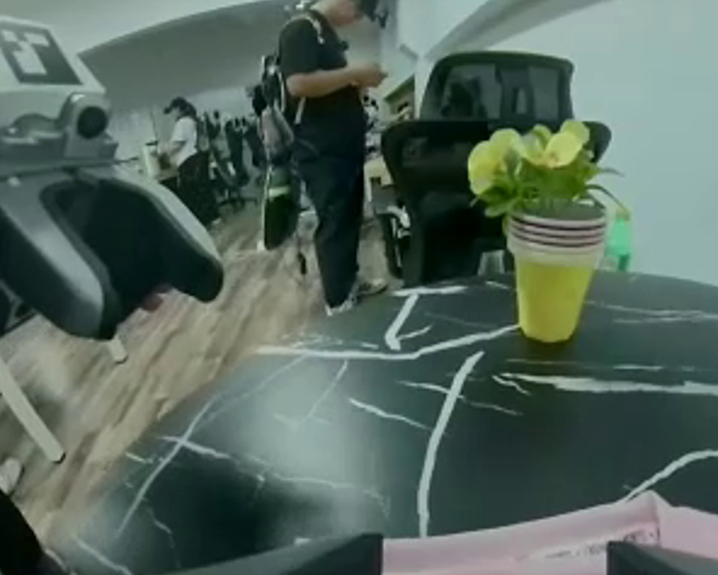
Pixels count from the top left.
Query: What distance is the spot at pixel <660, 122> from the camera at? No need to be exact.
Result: 76 centimeters
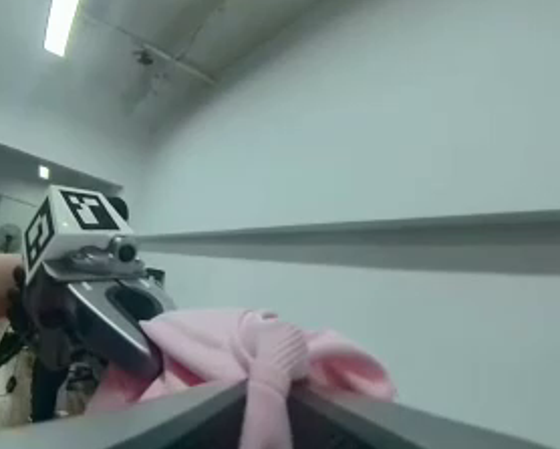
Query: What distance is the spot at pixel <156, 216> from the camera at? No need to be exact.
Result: 301 centimeters
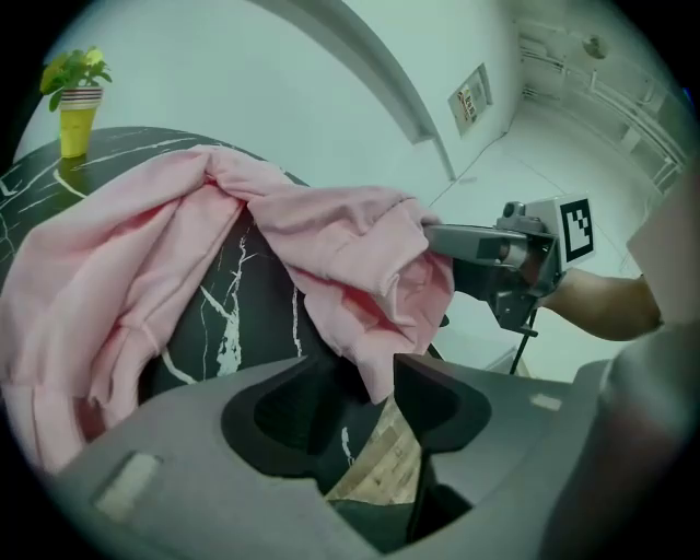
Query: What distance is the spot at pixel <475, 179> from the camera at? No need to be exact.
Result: 130 centimeters
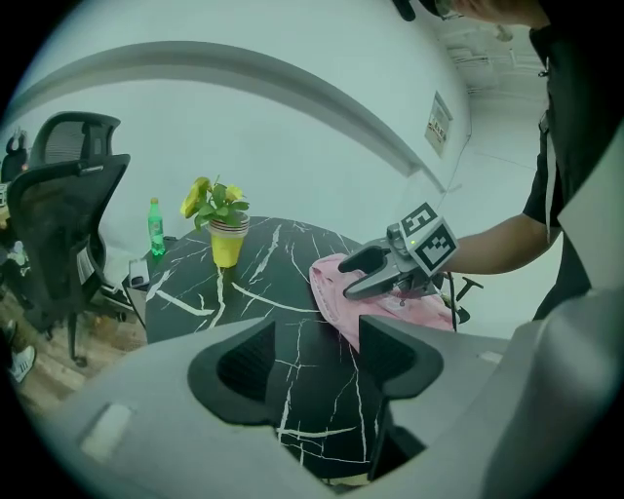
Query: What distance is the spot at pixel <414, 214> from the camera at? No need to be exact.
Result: 20 centimeters
